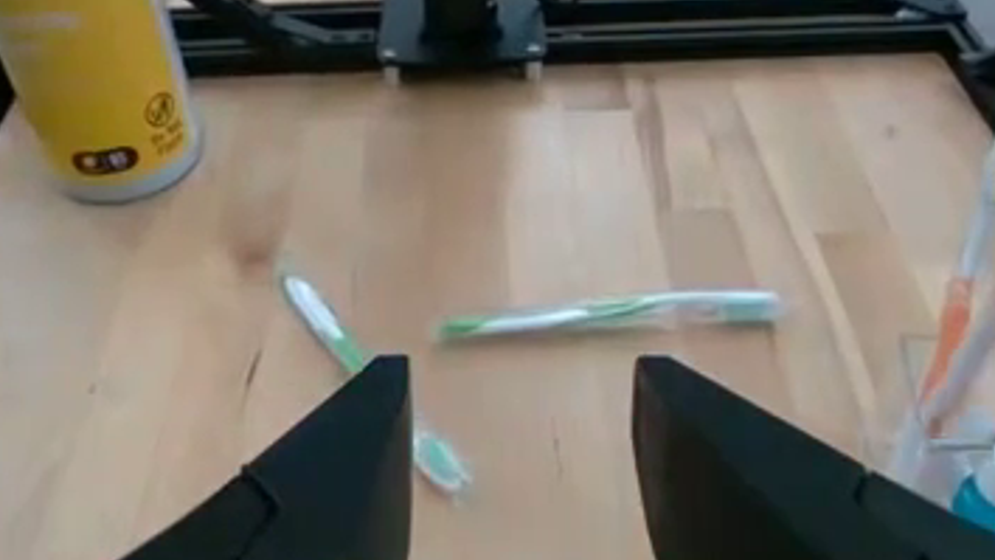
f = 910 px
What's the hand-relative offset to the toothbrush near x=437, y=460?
left by 1.7 centimeters, down by 20.3 centimeters, forward by 28.8 centimeters
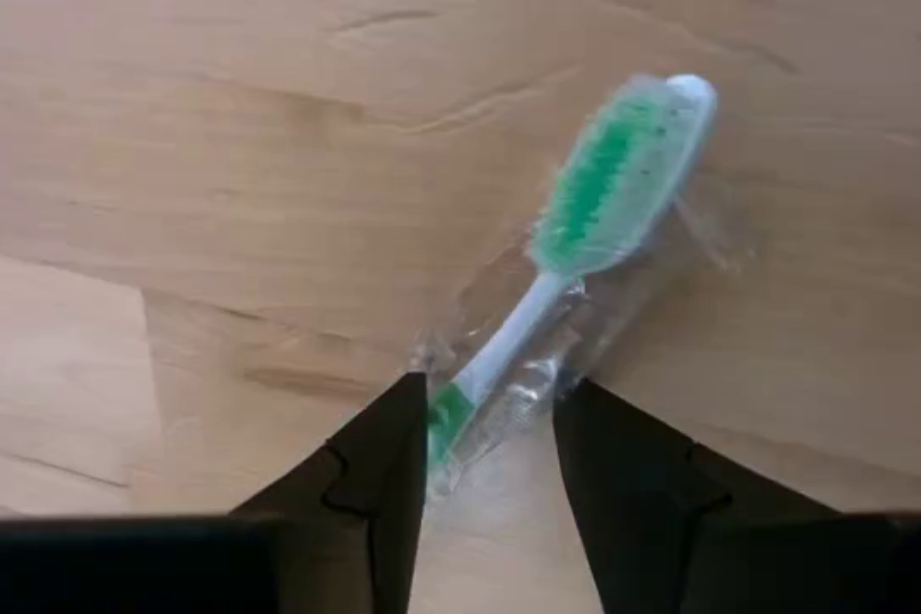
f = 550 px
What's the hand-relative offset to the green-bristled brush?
right by 1.7 centimeters, up by 4.8 centimeters, back by 1.3 centimeters
